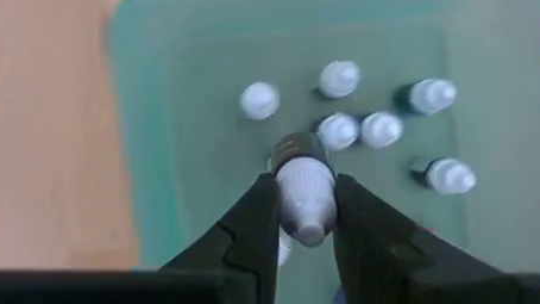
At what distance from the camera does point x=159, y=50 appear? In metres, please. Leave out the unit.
0.223
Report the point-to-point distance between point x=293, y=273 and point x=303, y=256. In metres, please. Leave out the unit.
0.012
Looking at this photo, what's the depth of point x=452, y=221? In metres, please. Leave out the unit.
0.232
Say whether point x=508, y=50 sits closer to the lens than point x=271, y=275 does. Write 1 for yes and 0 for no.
0
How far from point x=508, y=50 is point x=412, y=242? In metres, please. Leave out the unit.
0.212
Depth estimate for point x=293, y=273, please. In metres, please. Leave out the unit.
0.232
